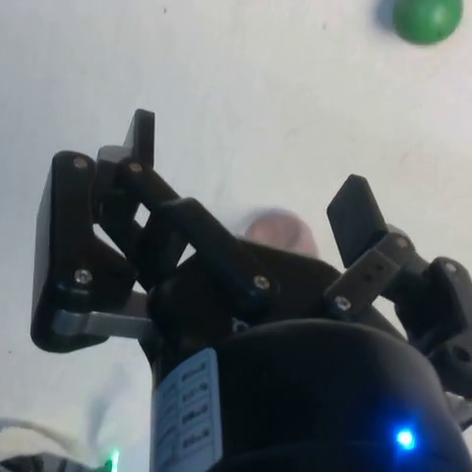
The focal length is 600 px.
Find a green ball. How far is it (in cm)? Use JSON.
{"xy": [426, 17], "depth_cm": 39.5}
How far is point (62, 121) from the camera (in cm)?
48.2
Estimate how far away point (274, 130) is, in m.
0.480
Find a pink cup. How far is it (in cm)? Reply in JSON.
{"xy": [274, 231], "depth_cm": 52.4}
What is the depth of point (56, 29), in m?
0.436
